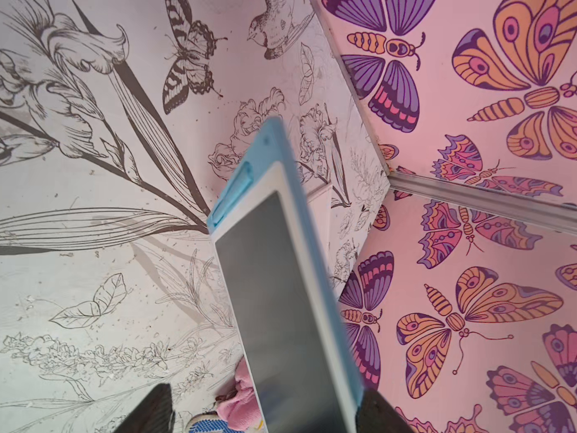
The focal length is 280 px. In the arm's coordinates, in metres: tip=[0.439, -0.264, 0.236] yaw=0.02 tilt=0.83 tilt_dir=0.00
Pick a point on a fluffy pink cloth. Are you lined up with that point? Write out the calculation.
Fluffy pink cloth: pixel (240, 411)
Going straight down, the gripper lands at: (70, 221)
Offset right in the picture: about 0.131 m
Offset up in the picture: about -0.346 m
Picture right, in the arm's axes = (cos(yaw), sin(yaw)) = (cos(0.02), sin(0.02)) = (1.000, 0.020)
Picture up, in the arm's axes = (-sin(yaw), cos(yaw)) = (-0.020, 1.000)
Move = offset right * picture right + offset up * picture up = 0.131 * (1.000, 0.020) + (-0.346) * (-0.020, 1.000) = (0.138, -0.343) m
New position = tip + move = (0.439, -0.264) + (0.138, -0.343) = (0.577, -0.607) m
Distance to move = sqrt(0.138^2 + (-0.343)^2) = 0.370 m
Lined up (within 0.02 m)? 0.370 >= 0.02, so no
